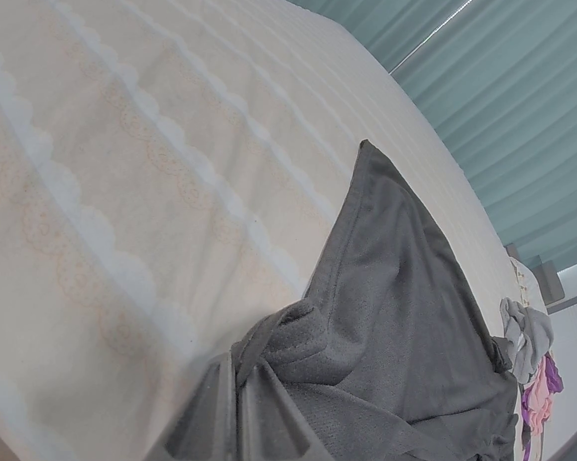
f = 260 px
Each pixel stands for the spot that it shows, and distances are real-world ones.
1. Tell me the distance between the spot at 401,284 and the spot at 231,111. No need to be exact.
21 centimetres.
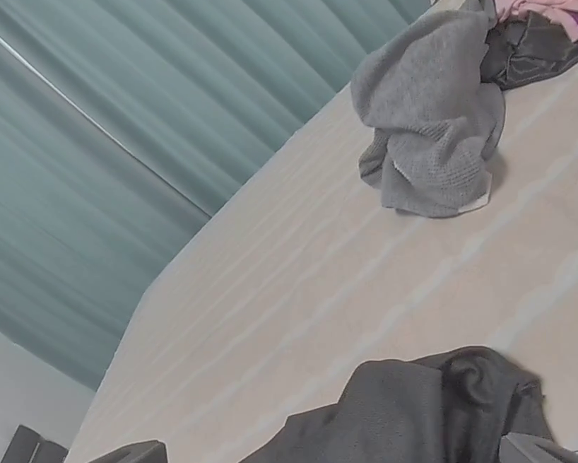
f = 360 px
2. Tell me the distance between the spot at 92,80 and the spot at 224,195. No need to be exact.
76 centimetres.
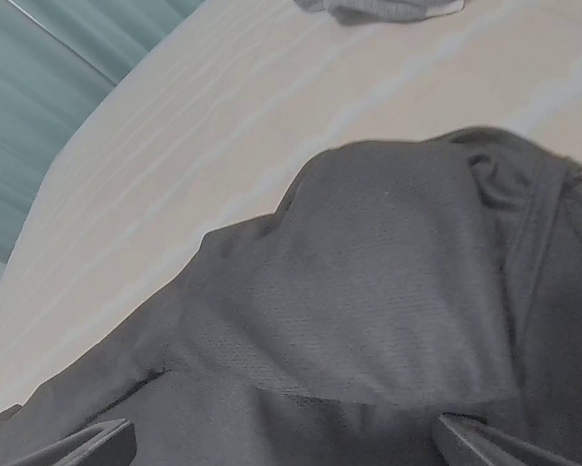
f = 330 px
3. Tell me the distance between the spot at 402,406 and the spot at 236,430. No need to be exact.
7 centimetres.
